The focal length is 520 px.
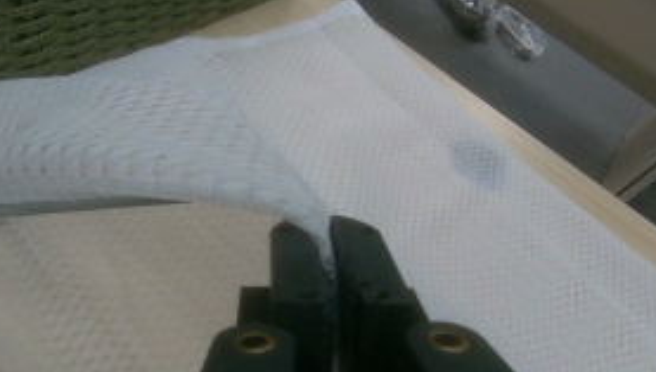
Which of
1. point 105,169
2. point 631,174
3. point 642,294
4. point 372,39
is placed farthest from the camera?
point 631,174

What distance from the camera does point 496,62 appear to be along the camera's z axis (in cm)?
206.6

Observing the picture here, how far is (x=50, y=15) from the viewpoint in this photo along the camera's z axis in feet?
0.904

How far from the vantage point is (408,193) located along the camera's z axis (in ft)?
1.178

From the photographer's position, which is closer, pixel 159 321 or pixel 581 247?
pixel 159 321

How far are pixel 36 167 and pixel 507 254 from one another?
0.300 m

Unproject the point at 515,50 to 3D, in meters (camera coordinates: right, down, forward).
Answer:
(0.728, -0.528, 2.156)

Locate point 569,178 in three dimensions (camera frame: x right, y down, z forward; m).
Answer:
(0.196, -0.005, 0.444)

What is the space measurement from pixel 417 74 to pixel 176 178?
36.0cm

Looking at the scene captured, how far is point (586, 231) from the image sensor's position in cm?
40.5

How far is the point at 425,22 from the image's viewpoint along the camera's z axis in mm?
2070

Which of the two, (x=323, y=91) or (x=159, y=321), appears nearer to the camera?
(x=159, y=321)

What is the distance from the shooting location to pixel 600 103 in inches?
85.56

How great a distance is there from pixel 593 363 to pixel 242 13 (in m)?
0.354

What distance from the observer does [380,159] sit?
0.369 m

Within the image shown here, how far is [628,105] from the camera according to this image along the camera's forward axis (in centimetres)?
225.1

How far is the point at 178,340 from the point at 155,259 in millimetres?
45
